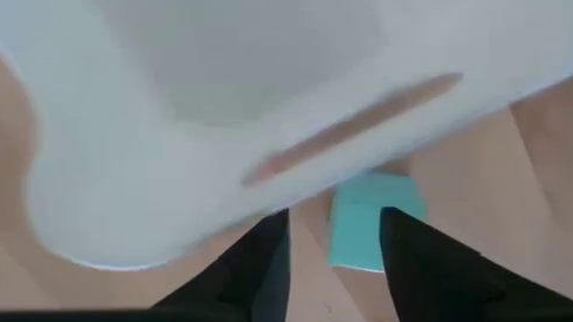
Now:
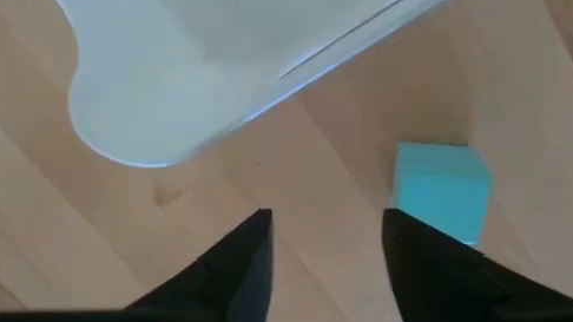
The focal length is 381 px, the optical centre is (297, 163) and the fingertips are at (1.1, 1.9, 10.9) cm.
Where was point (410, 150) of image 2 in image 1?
[352, 185]
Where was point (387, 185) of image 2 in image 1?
[325, 218]
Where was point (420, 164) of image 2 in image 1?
[360, 195]
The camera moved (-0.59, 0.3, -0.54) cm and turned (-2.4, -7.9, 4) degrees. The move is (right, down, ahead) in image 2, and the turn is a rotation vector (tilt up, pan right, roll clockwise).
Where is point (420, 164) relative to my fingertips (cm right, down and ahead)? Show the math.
In image 1: (360, 195)
Lens distortion: small
Corrected for the turn = (360, 195) rotated by (2.4, 7.9, -4) degrees = (417, 173)
Parallax in y = 173 − 164 = 9 px, too small to triangulate
Depth by eye ≈ 14.0 cm
Right of the camera = (x − centre x) × depth / focal length = (420 − 297) × 14.0 / 381 = 4.5 cm
Down from the camera = (y − centre y) × depth / focal length = (164 − 163) × 14.0 / 381 = 0.0 cm
Offset = (right, down, depth) − fingertips = (4.5, 0.0, 14.0) − (1.1, 1.9, 10.9) = (3.4, -1.9, 3.1) cm
If I closed now, would that point be between the fingertips? no
